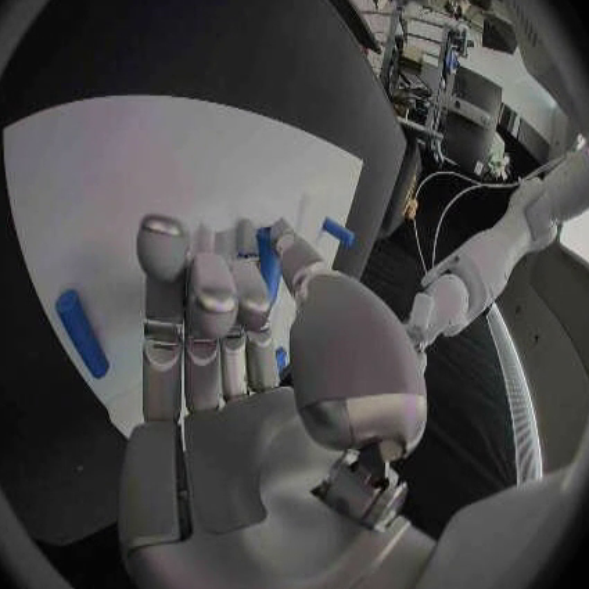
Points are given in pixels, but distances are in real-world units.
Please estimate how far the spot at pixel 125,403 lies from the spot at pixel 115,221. about 13.9 cm
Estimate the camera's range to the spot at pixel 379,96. about 22.5 cm
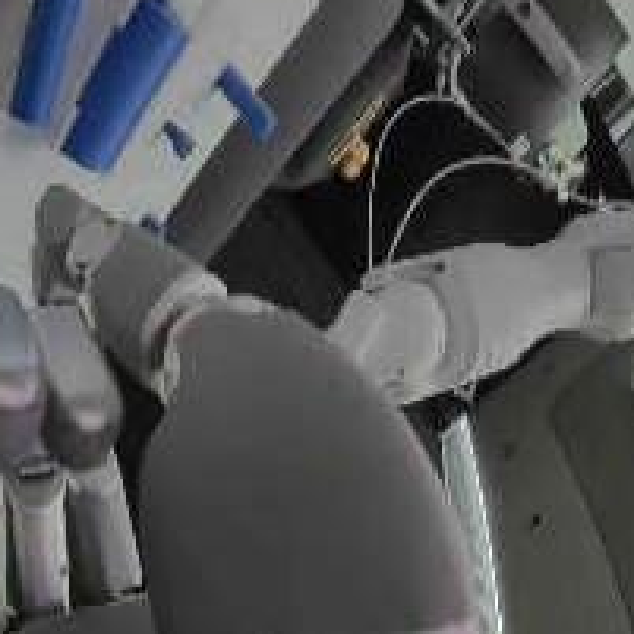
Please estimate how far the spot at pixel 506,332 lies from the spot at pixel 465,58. about 108.2 cm
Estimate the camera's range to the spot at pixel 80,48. about 12.1 cm
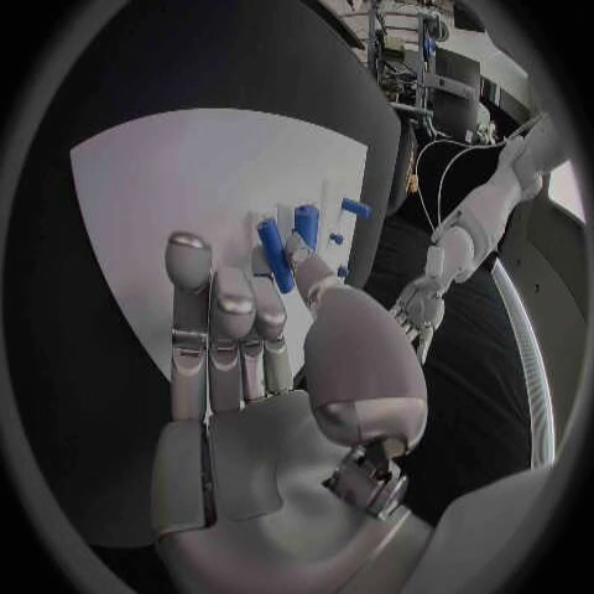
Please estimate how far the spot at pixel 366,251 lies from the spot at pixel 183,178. about 57.6 cm
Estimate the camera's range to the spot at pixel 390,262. about 151.8 cm
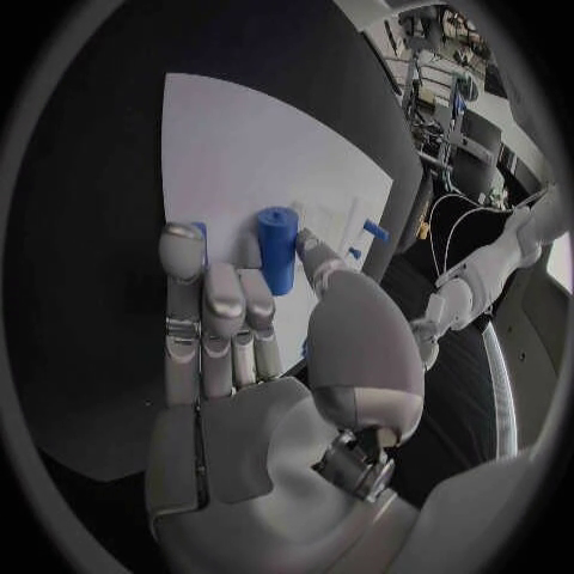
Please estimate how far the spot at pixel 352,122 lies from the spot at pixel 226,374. about 23.1 cm
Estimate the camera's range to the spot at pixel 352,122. about 13.9 cm
